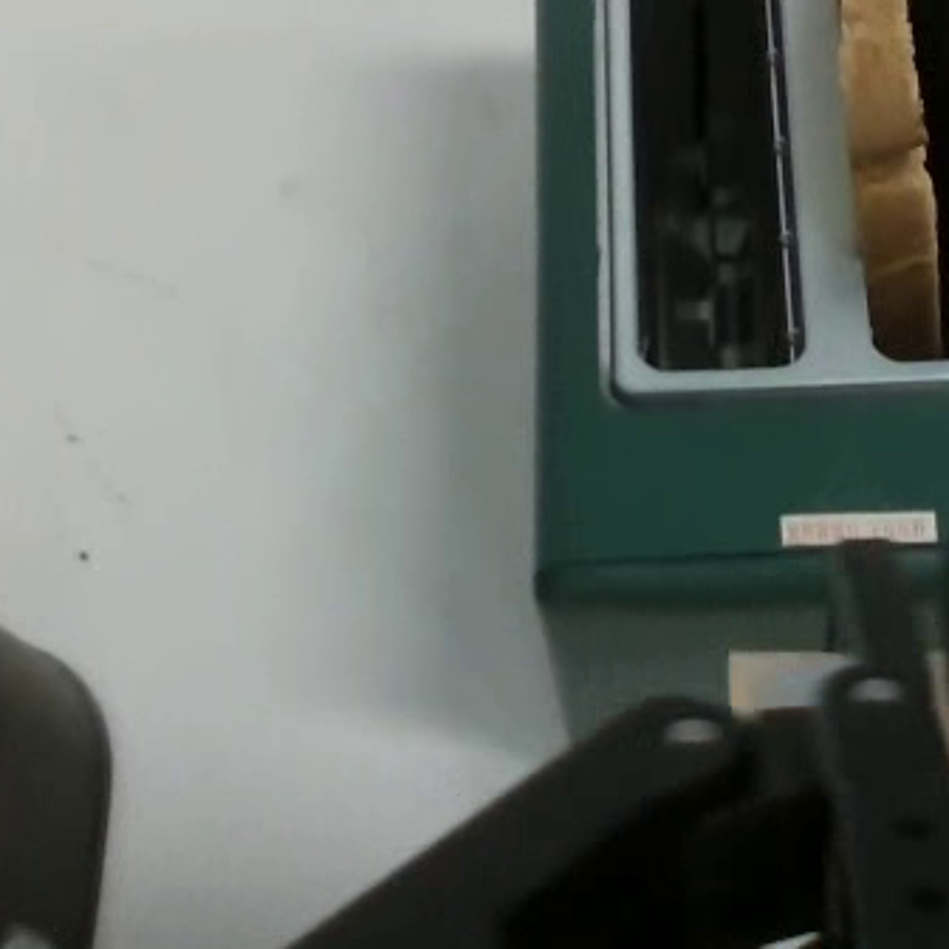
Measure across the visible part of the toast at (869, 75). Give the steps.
Actual size ≈ 1.5 cm
Edge pixels: (839, 78), (915, 71)
Size in the image = √((915 - 839)² + (78 - 71)²) = 76 px
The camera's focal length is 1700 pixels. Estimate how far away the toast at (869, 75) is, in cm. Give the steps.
Distance = focal length · actual size / size in the image = 1700 · 1.5 / 76 = 33.6 cm
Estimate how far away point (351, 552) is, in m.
0.509
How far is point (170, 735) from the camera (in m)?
0.487
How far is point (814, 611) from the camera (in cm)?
34.0
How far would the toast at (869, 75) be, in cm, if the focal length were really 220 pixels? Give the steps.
Distance = focal length · actual size / size in the image = 220 · 1.5 / 76 = 4.3 cm
